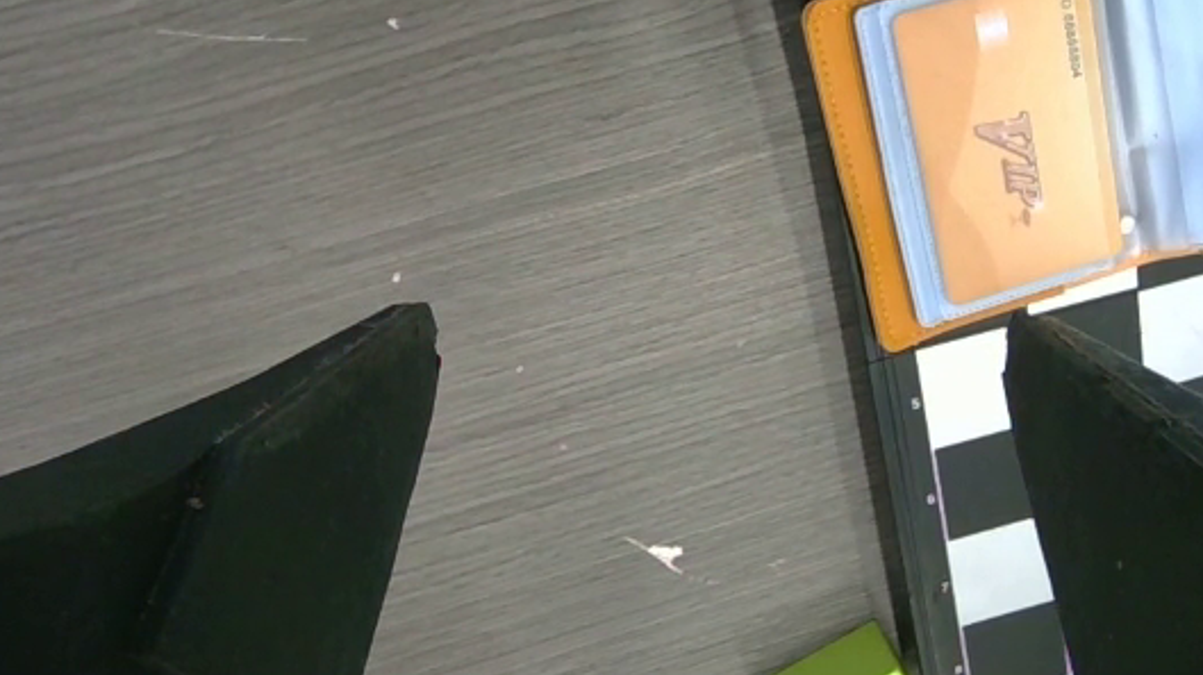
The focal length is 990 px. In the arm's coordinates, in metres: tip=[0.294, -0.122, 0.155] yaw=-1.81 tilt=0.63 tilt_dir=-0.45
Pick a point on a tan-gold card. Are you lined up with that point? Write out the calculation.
Tan-gold card: pixel (999, 57)
Going straight down, the gripper lands at: (646, 143)
Offset right in the picture ≈ 0.092 m
Offset up in the picture ≈ 0.027 m
Picture right, in the arm's axes = (cos(yaw), sin(yaw)) = (cos(-1.81), sin(-1.81)) = (-0.237, -0.972)
Picture up, in the arm's axes = (-sin(yaw), cos(yaw)) = (0.972, -0.237)
Move = offset right * picture right + offset up * picture up = 0.092 * (-0.237, -0.972) + 0.027 * (0.972, -0.237) = (0.004, -0.096) m
Goal = tip + move = (0.294, -0.122) + (0.004, -0.096) = (0.298, -0.218) m
Distance to move = sqrt(0.004^2 + (-0.096)^2) = 0.096 m
Lined up (within 0.02 m)? 0.096 >= 0.02, so no
